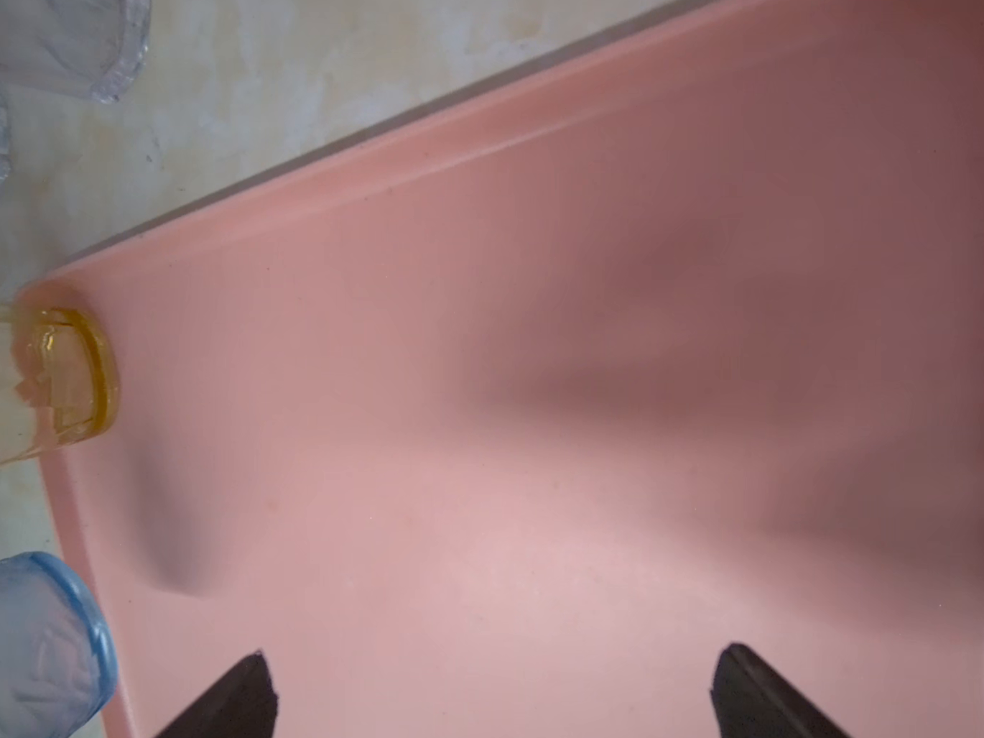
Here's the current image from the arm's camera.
Relative to my gripper, is the pink tray at pixel 602,382 on the left or the right? Tell me briefly. Going by the photo, right.
how far do I still have to push forward to be even with the pink tray at pixel 602,382
Tell me briefly. Roughly 5.7cm ahead of the tips.
